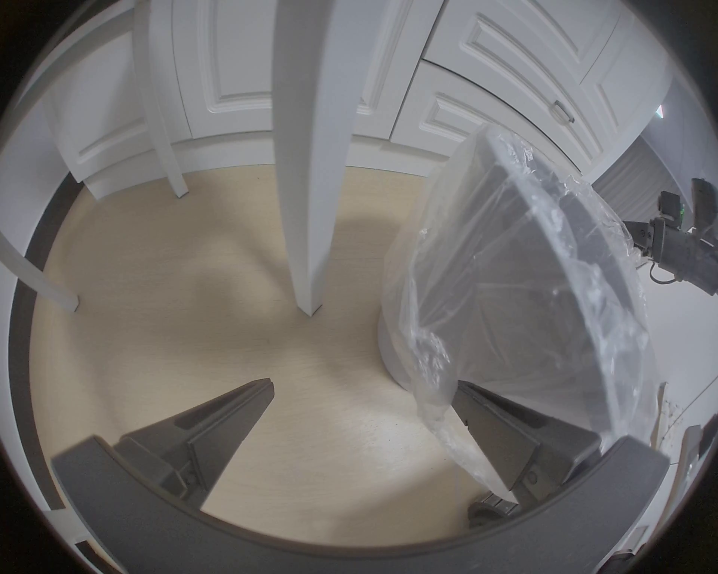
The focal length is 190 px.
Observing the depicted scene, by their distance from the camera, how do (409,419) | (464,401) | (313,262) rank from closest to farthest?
(464,401)
(313,262)
(409,419)

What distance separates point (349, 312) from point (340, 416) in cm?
13.9

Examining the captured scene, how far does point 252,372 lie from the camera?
0.21 metres

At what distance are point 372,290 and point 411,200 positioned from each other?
0.26 m

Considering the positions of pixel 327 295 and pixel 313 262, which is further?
pixel 327 295

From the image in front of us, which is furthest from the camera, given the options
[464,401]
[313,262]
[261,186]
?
[261,186]

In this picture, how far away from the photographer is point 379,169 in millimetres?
433

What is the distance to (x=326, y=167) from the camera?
74 mm

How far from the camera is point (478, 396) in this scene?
0.221 ft

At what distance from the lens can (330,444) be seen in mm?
196

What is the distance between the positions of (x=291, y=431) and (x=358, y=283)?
8.76 inches

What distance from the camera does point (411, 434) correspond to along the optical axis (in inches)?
8.62

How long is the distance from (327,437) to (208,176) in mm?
530

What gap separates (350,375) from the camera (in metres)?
0.24

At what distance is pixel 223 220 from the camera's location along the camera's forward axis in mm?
287

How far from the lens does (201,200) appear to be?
0.962ft

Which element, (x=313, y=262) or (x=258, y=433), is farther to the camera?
(x=258, y=433)

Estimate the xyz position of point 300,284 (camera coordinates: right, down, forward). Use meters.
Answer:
(-0.054, -0.004, 0.178)

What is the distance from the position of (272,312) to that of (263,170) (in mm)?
319

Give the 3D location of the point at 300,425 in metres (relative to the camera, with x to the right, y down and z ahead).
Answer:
(-0.071, 0.168, 0.199)

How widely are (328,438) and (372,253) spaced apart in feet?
0.92

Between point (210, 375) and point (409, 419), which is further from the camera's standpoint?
point (409, 419)

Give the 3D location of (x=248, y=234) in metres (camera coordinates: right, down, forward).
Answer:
(-0.181, -0.089, 0.287)
